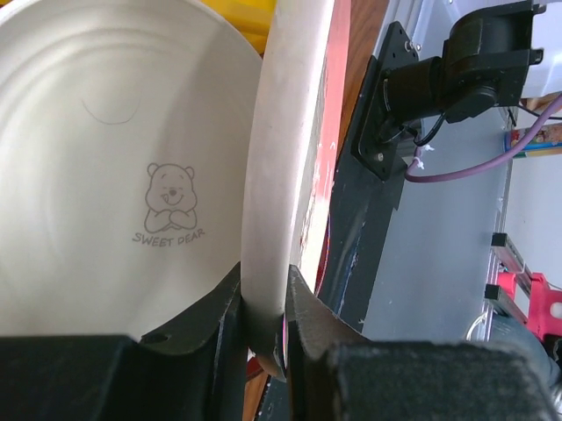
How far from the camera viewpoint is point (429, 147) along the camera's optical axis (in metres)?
0.492

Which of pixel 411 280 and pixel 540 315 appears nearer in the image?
pixel 411 280

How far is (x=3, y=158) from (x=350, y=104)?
31.8cm

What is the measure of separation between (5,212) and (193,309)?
8.9 cm

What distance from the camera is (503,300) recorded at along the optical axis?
67.7 cm

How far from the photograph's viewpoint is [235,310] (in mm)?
91

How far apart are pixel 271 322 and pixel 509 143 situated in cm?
85.1

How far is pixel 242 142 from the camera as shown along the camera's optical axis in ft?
0.561

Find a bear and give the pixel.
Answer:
[170,197]

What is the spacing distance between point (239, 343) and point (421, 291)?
0.436 m

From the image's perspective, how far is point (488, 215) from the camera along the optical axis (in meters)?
0.692

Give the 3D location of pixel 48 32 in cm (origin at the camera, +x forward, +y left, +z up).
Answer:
(13.1, 9.2, 7.0)

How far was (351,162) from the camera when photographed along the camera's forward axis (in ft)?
1.193

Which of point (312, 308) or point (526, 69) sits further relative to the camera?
point (526, 69)

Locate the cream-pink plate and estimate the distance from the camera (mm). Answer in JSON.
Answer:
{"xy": [285, 132], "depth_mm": 85}

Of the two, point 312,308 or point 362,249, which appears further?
point 362,249

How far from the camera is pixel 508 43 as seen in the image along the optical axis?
290 mm

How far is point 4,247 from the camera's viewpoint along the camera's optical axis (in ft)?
0.405

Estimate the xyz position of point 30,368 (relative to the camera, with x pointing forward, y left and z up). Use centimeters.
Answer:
(3.1, 2.4, -1.4)
